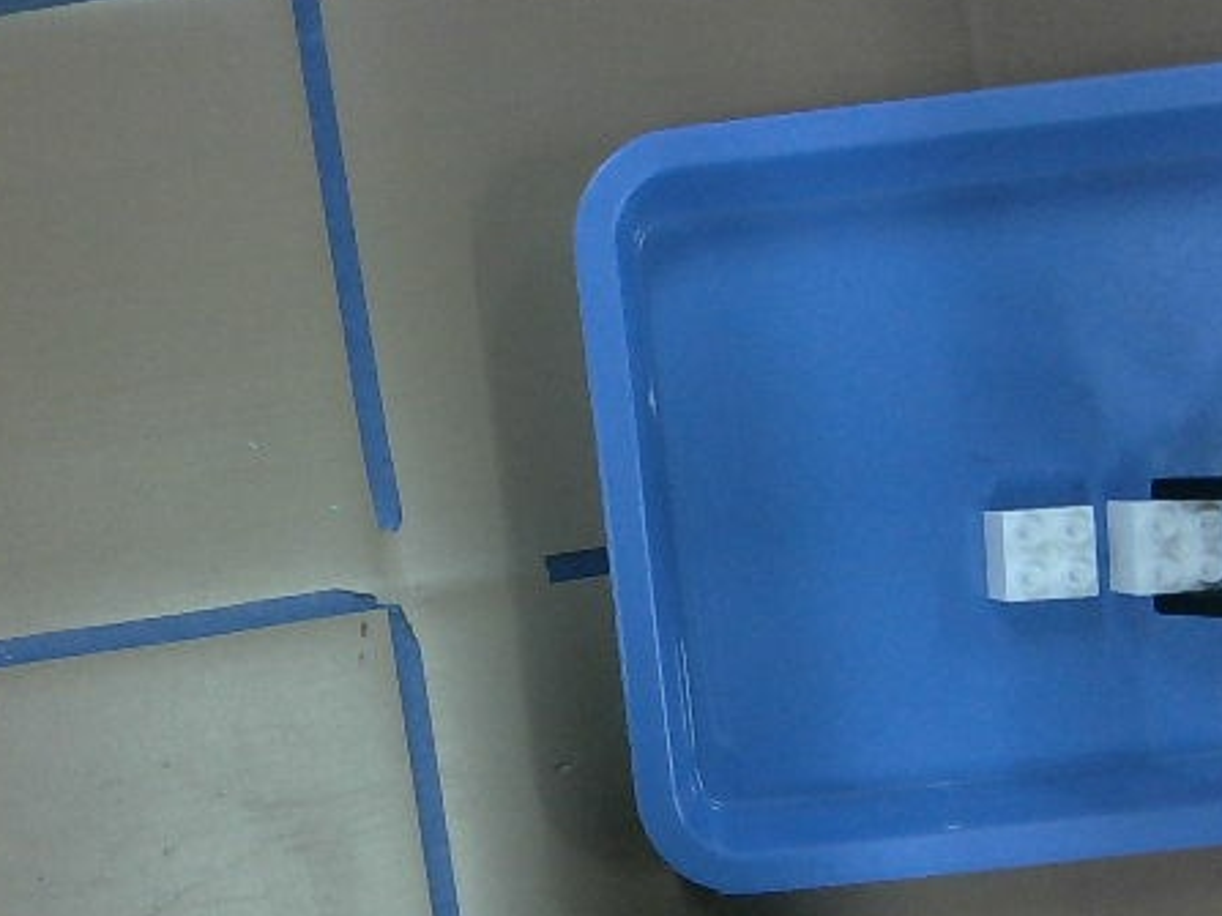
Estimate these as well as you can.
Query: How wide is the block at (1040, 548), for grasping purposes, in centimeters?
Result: 3.6 cm.
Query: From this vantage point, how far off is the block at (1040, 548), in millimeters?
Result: 443 mm.
